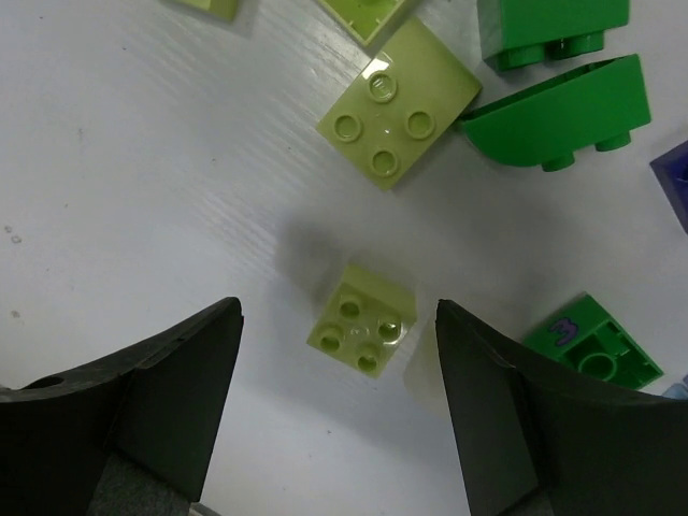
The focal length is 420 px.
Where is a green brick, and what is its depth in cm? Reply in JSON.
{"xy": [361, 327], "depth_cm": 15.7}
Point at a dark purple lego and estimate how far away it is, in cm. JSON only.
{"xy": [670, 167], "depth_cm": 14.0}
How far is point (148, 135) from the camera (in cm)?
16.2
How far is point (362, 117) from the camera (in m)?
0.133
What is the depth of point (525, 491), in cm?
7.2
